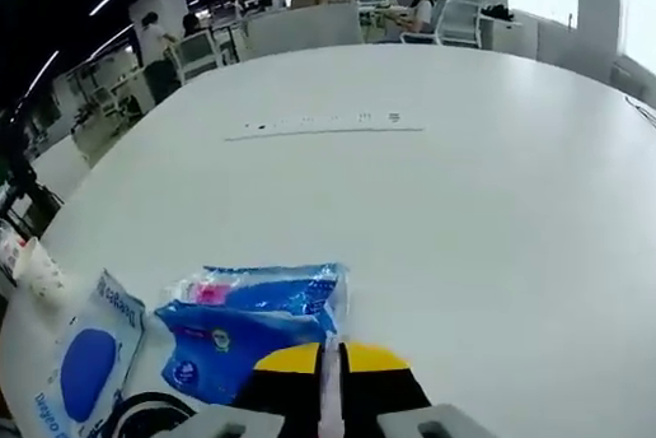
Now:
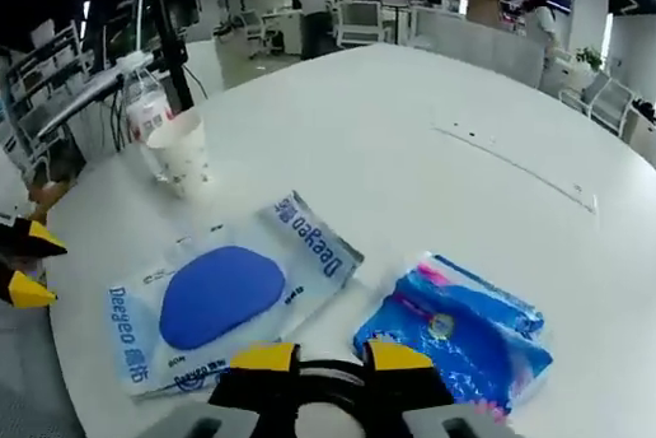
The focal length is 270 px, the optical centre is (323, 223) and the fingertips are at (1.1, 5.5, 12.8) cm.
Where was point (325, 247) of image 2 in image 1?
[124, 305]
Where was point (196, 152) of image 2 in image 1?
[43, 267]
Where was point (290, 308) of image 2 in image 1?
[119, 363]
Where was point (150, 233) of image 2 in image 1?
[43, 344]
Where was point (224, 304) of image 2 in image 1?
[90, 378]
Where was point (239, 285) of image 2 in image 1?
[93, 358]
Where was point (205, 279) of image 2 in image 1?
[77, 363]
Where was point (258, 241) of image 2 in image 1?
[94, 319]
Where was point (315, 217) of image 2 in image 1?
[117, 282]
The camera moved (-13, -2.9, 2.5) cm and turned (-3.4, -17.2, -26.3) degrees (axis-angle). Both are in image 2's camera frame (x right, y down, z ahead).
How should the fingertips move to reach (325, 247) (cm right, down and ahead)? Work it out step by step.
Match in image 1: (124, 305)
Lens distortion: too large to triangulate
Depth ≈ 20.9 cm
Right of the camera = (x − centre x) × depth ÷ focal length = (325 − 323) × 20.9 ÷ 270 = 0.2 cm
Down from the camera = (y − centre y) × depth ÷ focal length = (247 − 223) × 20.9 ÷ 270 = 1.9 cm
Offset = (right, down, depth) − fingertips = (0.2, 1.9, 20.9) − (1.1, 5.5, 12.8) = (-0.9, -3.6, 8.1) cm
Would closing now pinch that exact spot? no
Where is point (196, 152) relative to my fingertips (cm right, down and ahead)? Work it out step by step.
Match in image 1: (43, 267)
Lens distortion: too large to triangulate
Depth ≈ 25.0 cm
Right of the camera ≈ -13.1 cm
Down from the camera ≈ -7.3 cm
Offset = (right, down, depth) − fingertips = (-13.1, -7.3, 25.0) − (1.1, 5.5, 12.8) = (-14.2, -12.8, 12.2) cm
Would closing now pinch that exact spot? no
